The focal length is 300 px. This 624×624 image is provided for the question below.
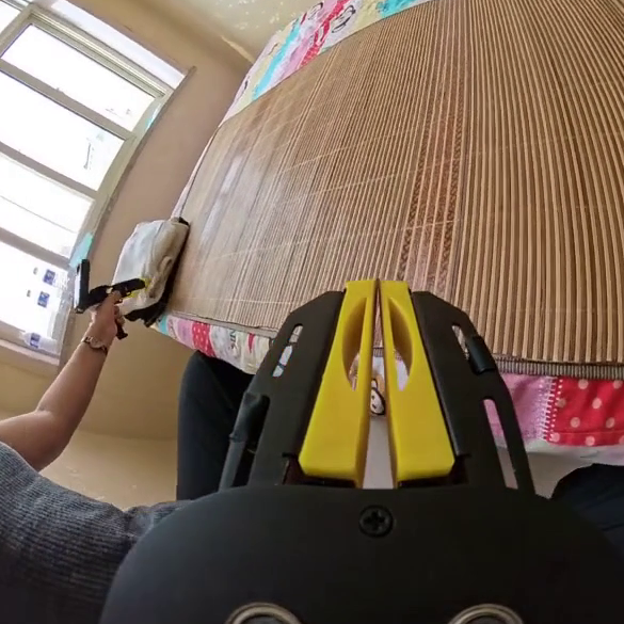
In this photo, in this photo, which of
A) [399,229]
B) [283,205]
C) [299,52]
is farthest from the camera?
[299,52]

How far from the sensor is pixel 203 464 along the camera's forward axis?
0.473m

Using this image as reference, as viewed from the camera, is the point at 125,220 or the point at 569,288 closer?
the point at 569,288

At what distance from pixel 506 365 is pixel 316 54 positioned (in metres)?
1.021

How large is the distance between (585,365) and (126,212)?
1865 millimetres

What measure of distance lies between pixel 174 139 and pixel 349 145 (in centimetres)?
154.9

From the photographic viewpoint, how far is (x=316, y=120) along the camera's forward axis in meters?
0.561

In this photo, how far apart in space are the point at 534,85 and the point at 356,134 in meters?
0.285

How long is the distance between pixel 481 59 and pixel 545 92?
142mm

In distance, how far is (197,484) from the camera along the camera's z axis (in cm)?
45.2

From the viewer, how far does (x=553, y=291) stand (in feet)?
0.605

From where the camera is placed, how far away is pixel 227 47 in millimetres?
1465

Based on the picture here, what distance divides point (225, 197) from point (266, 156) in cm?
17.5

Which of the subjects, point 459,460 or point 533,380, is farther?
point 533,380

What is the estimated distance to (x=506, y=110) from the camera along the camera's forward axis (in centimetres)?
25.2

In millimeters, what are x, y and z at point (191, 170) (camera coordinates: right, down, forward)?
(-727, -791, 1581)

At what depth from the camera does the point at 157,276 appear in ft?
2.665

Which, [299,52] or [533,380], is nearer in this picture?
[533,380]

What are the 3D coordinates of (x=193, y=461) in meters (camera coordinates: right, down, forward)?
(-0.216, 0.258, 0.483)

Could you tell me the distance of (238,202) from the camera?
701mm

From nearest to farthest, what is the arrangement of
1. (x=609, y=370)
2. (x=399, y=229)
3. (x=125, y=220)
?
(x=609, y=370) < (x=399, y=229) < (x=125, y=220)

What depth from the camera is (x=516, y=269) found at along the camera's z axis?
212 mm

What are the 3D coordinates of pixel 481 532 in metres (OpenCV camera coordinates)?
(0.028, 0.040, 0.039)
